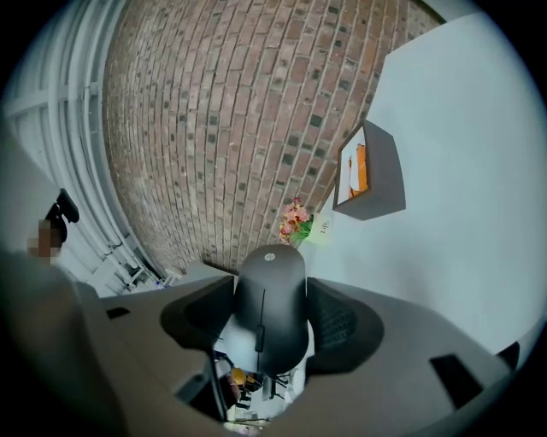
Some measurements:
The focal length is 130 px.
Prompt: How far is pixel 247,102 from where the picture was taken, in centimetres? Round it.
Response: I'd say 41 cm.

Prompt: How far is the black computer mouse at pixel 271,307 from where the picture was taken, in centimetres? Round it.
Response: I'd say 7 cm.

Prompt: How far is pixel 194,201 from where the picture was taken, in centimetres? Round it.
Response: I'd say 72 cm.

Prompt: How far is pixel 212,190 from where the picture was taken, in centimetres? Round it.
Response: I'd say 66 cm.

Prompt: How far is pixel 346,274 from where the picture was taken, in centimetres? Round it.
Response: I'd say 29 cm.

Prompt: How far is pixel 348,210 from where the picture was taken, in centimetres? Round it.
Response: I'd say 27 cm.

